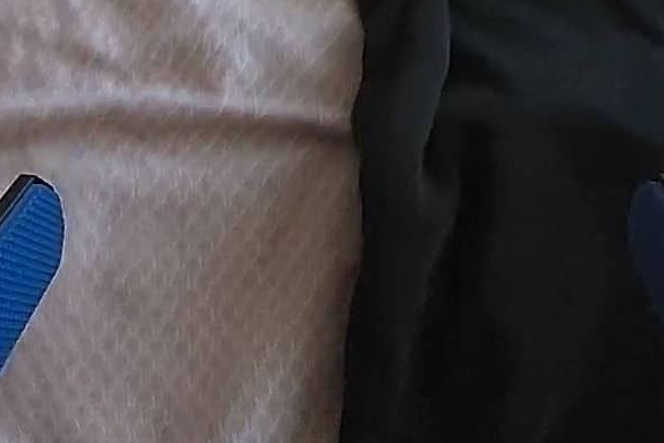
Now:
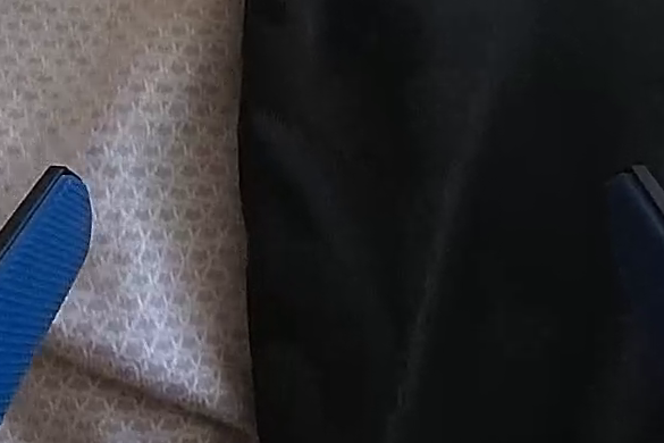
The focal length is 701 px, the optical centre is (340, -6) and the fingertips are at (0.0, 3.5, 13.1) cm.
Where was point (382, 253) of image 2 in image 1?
out of view
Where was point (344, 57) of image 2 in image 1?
[435, 379]
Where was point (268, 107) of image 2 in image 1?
[366, 427]
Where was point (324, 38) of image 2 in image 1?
[418, 365]
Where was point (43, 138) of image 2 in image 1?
[160, 442]
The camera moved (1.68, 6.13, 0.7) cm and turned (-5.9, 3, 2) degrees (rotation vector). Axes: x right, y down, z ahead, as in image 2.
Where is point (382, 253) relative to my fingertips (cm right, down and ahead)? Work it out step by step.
Match in image 1: out of view, so can't triangulate
Estimated depth ~ 12.9 cm
Right of the camera ~ 0.8 cm
Down from the camera ~ 5.0 cm
From the fingertips = (right, down, depth) - fingertips = (0.8, 5.0, 12.9) - (0.0, 3.5, 13.1) = (0.8, 1.5, -0.2) cm
Is that point where the fingertips would close? maybe
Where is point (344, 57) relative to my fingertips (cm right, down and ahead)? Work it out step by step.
Match in image 1: (435, 379)
Lens distortion: too large to triangulate
Estimated depth ~ 14.7 cm
Right of the camera = (x - centre x) * depth / focal length = (344 - 340) * 14.7 / 701 = 0.1 cm
Down from the camera = (y - centre y) * depth / focal length = (57 - (-6)) * 14.7 / 701 = 1.3 cm
From the fingertips = (right, down, depth) - fingertips = (0.1, 1.3, 14.7) - (0.0, 3.5, 13.1) = (0.1, -2.2, 1.6) cm
Is that point where the fingertips would close? no
